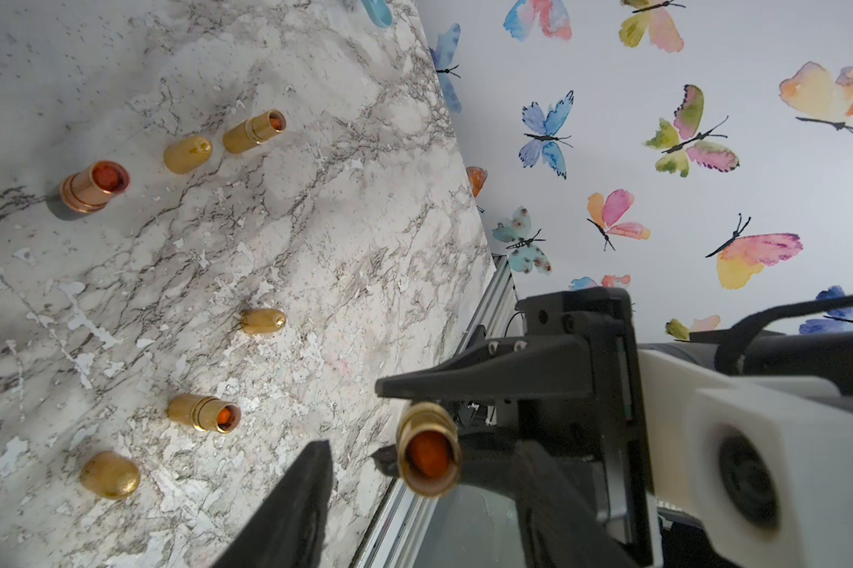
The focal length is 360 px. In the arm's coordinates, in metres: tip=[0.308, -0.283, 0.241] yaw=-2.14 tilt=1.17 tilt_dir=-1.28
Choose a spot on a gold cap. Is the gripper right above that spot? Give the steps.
Gold cap: pixel (111, 477)
Spot straight below the gripper: (103, 410)
Error right in the image ≈ 0.002 m
Error up in the image ≈ -0.029 m
Image right, in the arm's axes = (cos(yaw), sin(yaw)) = (cos(-2.14), sin(-2.14)) = (-0.539, -0.842)
Image up, in the arm's axes = (-sin(yaw), cos(yaw)) = (0.842, -0.539)
Move = error right * image right + error up * image up = 0.002 * (-0.539, -0.842) + (-0.029) * (0.842, -0.539) = (-0.025, 0.014) m
Target = tip + move = (0.308, -0.283) + (-0.025, 0.014) = (0.283, -0.269) m
Distance to move = sqrt((-0.025)^2 + 0.014^2) = 0.029 m
Lined up (within 0.02 m)? 0.029 >= 0.02, so no
